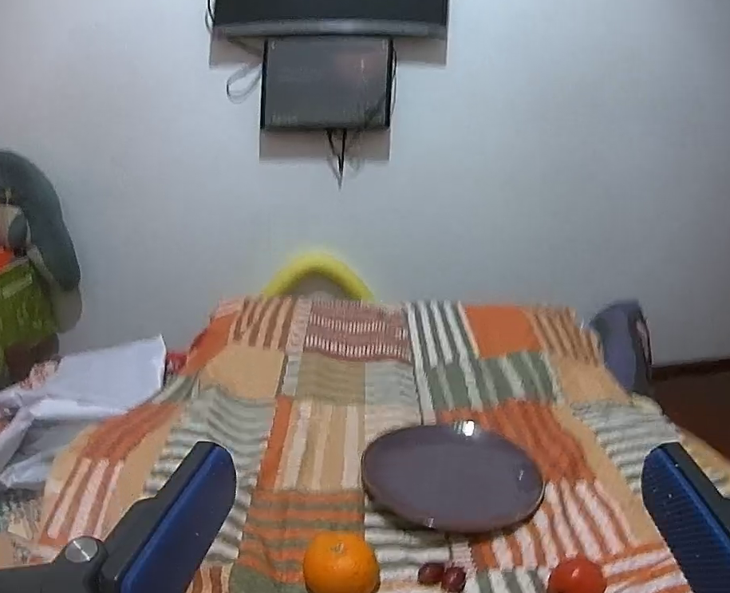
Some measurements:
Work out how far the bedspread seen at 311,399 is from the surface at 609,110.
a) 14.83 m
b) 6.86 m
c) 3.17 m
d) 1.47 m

d)

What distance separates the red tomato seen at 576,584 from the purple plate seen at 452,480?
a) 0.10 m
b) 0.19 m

b)

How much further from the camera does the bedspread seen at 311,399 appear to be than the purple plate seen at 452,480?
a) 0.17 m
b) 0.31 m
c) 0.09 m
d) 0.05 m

a)

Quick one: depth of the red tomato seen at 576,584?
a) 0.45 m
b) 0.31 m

b)

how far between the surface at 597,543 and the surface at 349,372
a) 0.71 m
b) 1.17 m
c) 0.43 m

c)

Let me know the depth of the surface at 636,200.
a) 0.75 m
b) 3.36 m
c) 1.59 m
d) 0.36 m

c)

